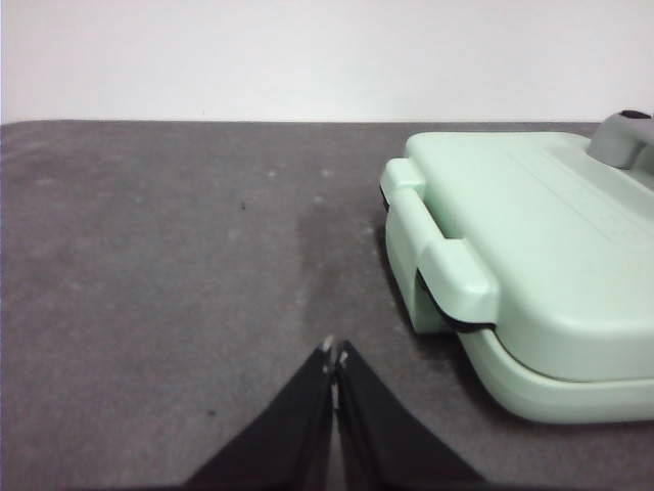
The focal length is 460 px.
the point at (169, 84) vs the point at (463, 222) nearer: The point at (463, 222)
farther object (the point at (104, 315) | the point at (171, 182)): The point at (171, 182)
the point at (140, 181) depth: 49.2 cm
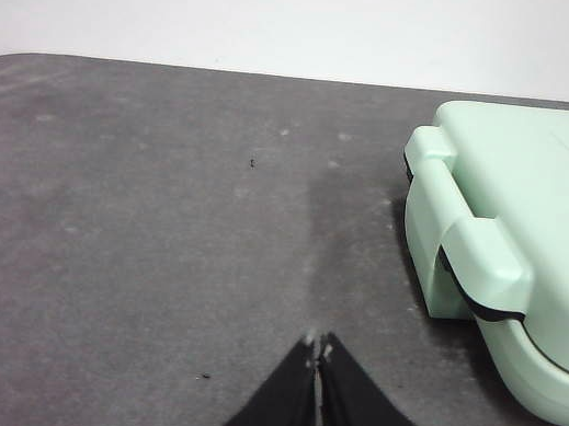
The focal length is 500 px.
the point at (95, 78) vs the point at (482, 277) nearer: The point at (482, 277)
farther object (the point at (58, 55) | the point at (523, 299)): The point at (58, 55)
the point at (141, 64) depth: 68.3 cm
